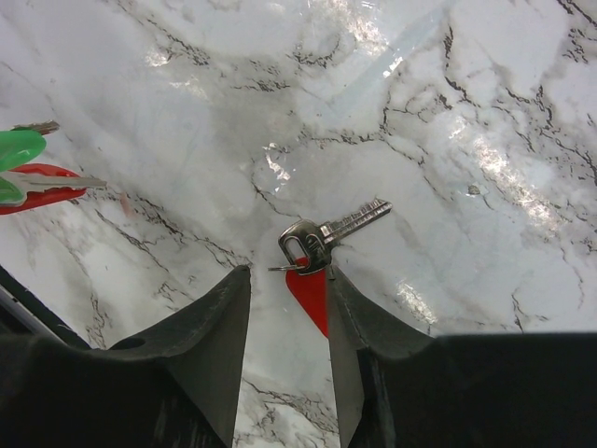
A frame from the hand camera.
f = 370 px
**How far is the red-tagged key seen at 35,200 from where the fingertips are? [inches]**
3.7 inches.

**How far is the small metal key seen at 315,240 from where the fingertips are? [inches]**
1.0 inches.

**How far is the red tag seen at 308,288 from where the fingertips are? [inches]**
1.2 inches.

